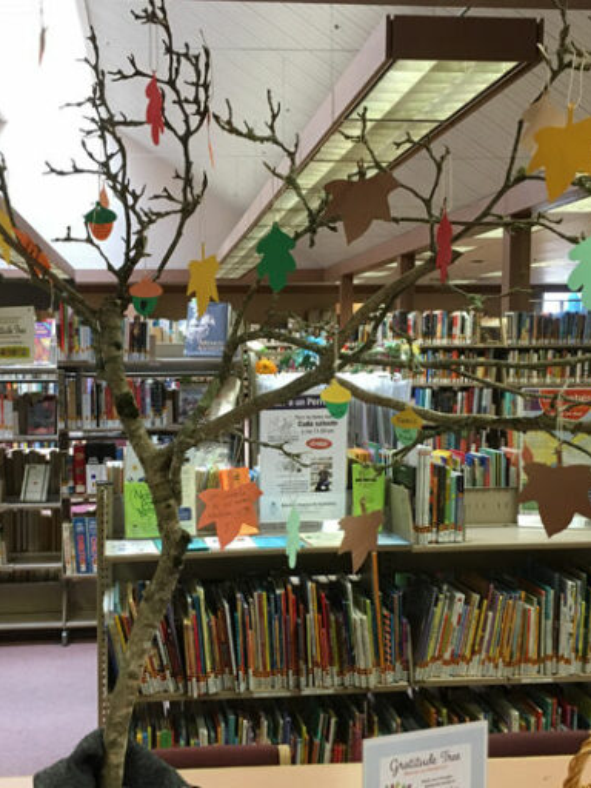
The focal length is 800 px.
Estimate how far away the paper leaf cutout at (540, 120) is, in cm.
95.9
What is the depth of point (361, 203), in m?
0.994
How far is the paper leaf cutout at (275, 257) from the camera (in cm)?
110.3
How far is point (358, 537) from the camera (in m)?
1.229
